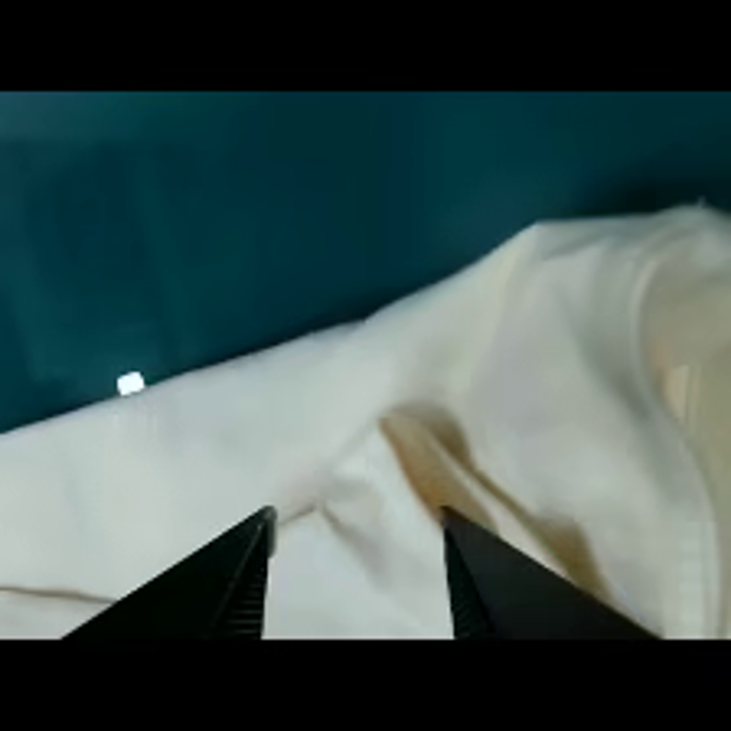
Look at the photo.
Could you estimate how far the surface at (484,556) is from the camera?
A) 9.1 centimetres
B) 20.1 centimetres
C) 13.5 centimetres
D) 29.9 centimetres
C)
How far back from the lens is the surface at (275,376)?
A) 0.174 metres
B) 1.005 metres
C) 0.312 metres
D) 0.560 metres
C)
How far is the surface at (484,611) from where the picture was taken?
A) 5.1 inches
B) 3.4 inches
A)
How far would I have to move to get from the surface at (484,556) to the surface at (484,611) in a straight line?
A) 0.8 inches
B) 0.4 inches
B)
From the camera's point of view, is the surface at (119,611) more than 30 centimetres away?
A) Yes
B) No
B)
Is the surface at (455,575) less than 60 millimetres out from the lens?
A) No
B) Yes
A)
